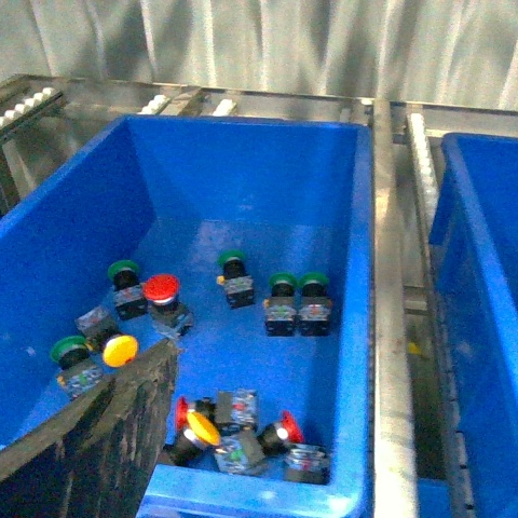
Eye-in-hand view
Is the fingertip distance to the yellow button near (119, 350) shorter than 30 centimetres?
No.
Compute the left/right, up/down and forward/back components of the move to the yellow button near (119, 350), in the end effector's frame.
Left by 22.2 centimetres, down by 24.8 centimetres and forward by 28.4 centimetres.
